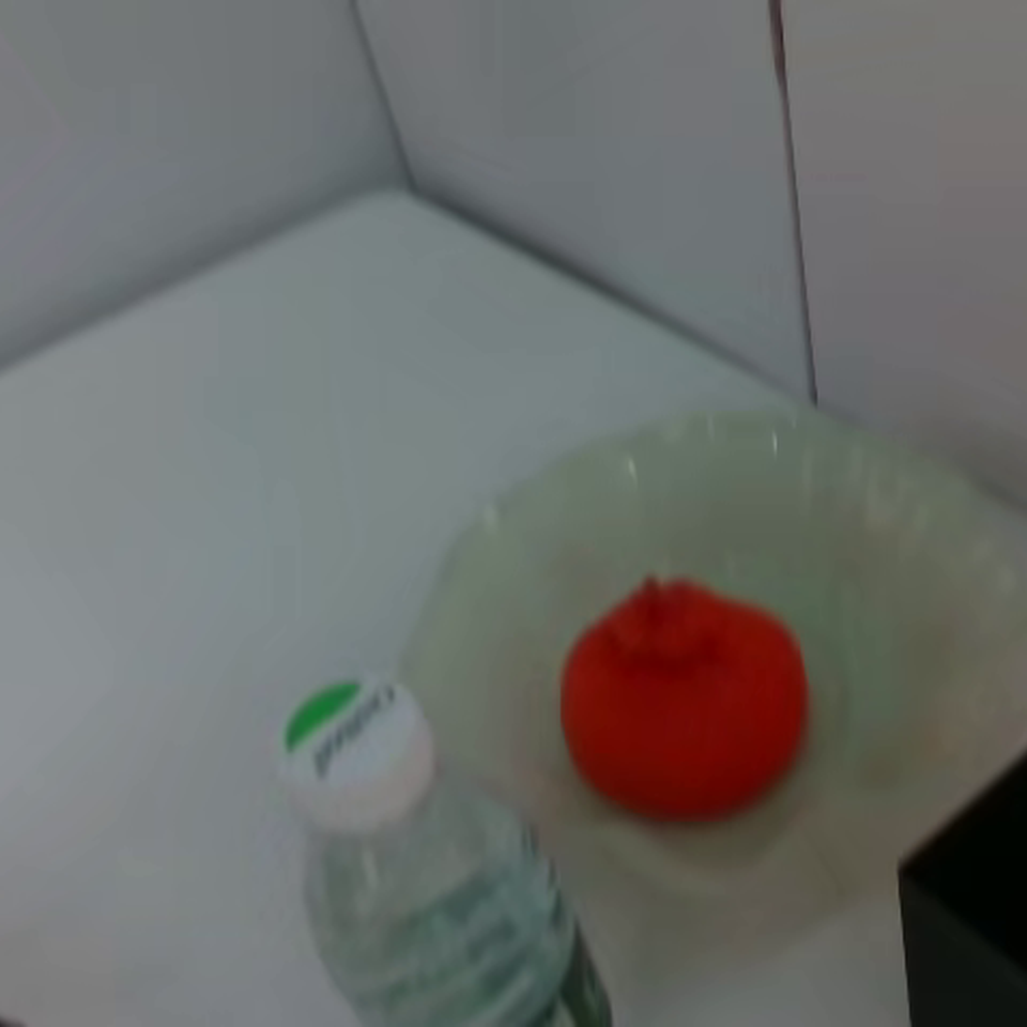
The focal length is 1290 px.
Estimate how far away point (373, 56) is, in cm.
81.1
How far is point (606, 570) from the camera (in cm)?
51.5
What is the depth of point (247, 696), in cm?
52.7
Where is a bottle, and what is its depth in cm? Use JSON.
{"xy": [441, 921], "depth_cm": 29.1}
